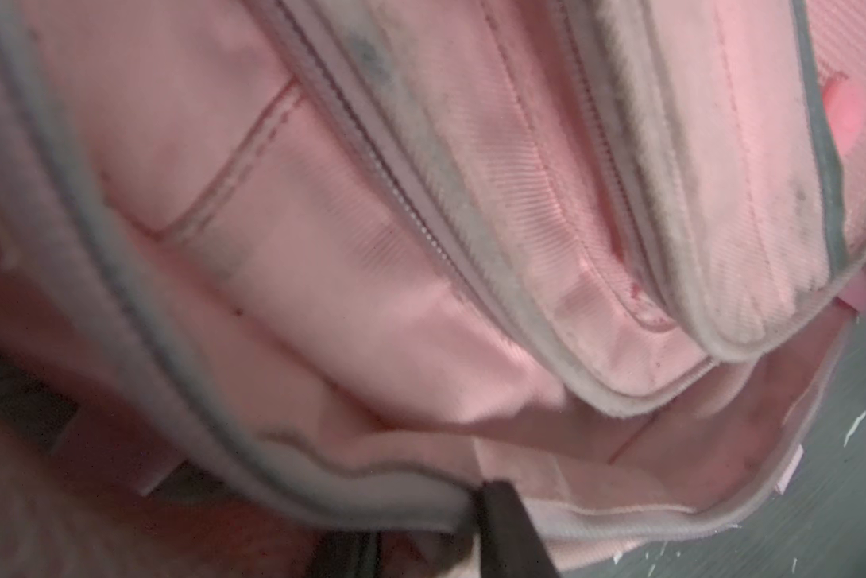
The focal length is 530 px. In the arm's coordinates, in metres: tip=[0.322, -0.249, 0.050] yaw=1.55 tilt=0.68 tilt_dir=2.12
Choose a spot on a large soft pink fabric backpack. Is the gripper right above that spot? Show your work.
Large soft pink fabric backpack: pixel (404, 109)
Where the gripper would land: (417, 524)
Error right in the picture ~ -0.007 m
Error up in the picture ~ 0.066 m
Picture right, in the arm's axes = (cos(yaw), sin(yaw)) = (cos(1.55), sin(1.55)) = (0.021, 1.000)
Picture up, in the arm's axes = (-sin(yaw), cos(yaw)) = (-1.000, 0.021)
Move = error right * picture right + error up * picture up = -0.007 * (0.021, 1.000) + 0.066 * (-1.000, 0.021) = (-0.066, -0.006) m
Goal = tip + move = (0.322, -0.249) + (-0.066, -0.006) = (0.256, -0.255) m
Distance to move = sqrt((-0.066)**2 + (-0.006)**2) = 0.066 m
Lined up (within 0.02 m)? 0.066 >= 0.02, so no
